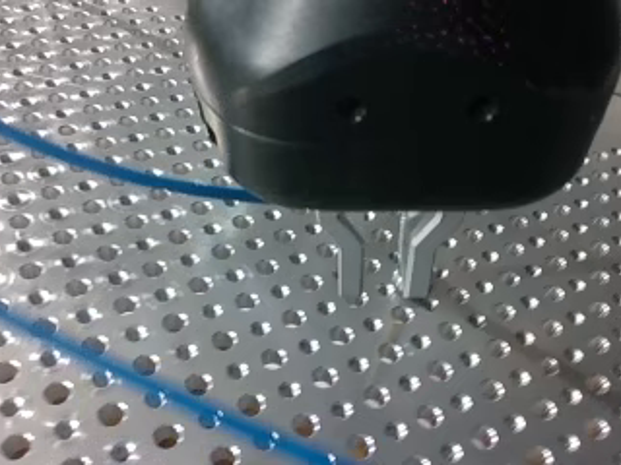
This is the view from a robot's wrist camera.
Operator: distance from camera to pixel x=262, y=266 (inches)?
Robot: Pixel x=262, y=266 sits about 9.9 inches away.
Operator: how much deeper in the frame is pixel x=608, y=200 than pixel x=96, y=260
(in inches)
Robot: That's about 2.6 inches.
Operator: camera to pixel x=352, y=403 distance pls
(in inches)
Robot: Close to 8.2 inches.
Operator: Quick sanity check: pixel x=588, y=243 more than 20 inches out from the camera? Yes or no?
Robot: no
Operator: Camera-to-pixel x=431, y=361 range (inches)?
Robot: Estimated at 8.9 inches.
